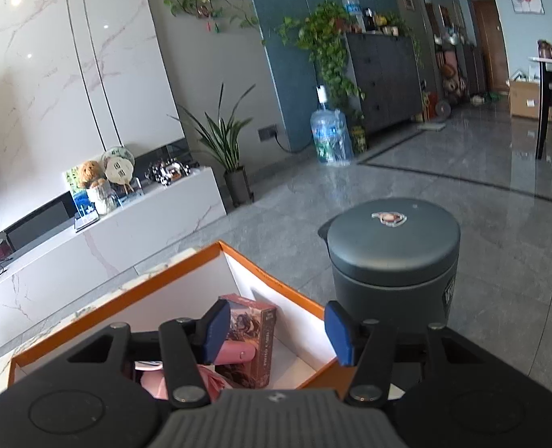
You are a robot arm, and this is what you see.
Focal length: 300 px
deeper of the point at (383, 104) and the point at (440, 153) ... the point at (383, 104)
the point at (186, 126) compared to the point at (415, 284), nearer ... the point at (415, 284)
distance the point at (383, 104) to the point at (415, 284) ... 2.34m
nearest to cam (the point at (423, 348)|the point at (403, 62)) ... the point at (423, 348)
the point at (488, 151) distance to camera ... 1.79m
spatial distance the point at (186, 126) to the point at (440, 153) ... 1.76m
